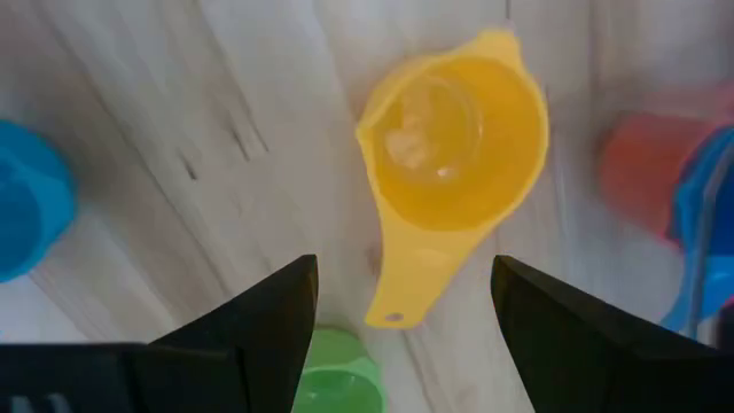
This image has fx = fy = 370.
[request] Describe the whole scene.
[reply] Several brightly colored plastic cups sit on a pale, wood-grained surface, seen from above. A yellow one with a short handle is near the middle, with blue, green and red ones around the edges. Two dark gripper fingers reach in from the bottom of the view.
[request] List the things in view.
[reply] Yellow, green, red and blue plastic cups, a wood-grained surface, and dark gripper fingers
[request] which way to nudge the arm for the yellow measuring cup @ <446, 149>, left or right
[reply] right
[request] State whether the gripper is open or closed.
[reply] Open
